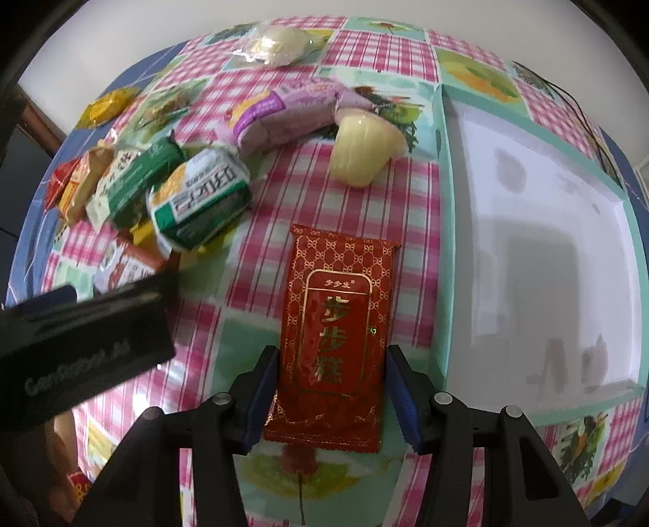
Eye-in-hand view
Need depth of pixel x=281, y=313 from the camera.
13.2 cm

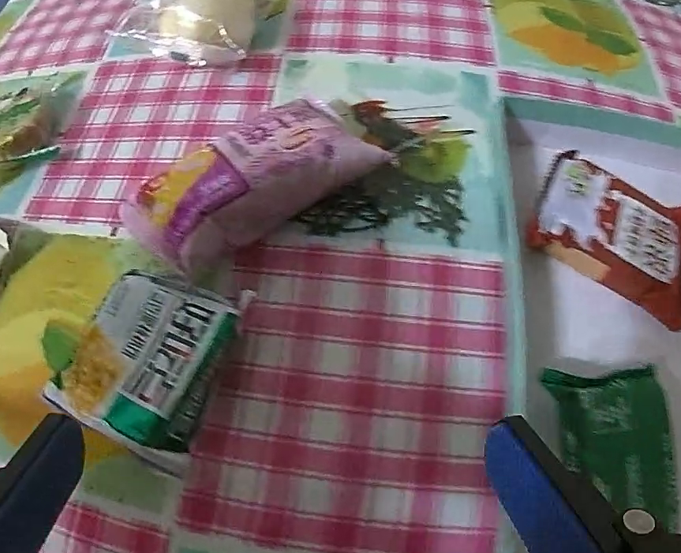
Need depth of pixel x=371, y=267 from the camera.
20.4 cm

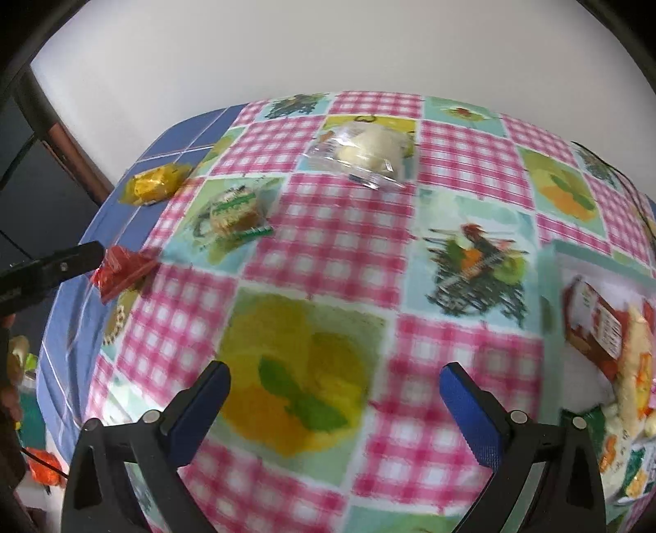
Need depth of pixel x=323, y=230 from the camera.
20.3 cm

